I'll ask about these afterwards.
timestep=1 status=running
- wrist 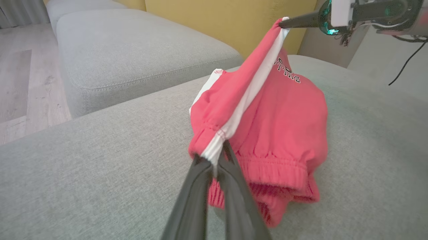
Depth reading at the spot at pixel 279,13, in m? 0.555
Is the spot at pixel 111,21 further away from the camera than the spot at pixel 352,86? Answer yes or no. yes
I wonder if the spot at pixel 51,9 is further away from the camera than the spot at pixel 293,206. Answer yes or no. yes
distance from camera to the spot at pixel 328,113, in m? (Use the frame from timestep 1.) 0.254
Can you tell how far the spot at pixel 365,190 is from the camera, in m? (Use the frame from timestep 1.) 0.159
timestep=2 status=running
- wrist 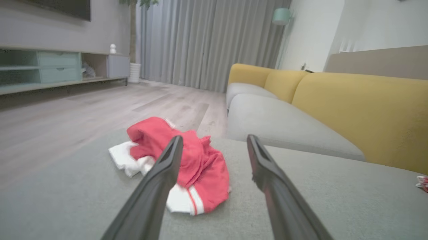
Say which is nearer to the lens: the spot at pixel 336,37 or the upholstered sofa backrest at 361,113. upholstered sofa backrest at 361,113
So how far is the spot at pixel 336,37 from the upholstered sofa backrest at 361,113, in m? 1.257
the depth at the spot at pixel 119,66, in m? 2.417
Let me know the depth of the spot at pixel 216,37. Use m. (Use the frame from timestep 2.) 3.361
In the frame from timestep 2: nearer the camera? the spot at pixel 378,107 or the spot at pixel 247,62 spot at pixel 378,107
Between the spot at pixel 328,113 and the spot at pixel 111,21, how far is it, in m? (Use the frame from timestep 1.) 0.927
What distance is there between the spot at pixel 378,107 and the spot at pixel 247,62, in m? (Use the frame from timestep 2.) 3.061
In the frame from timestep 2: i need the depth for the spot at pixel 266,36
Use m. 3.299
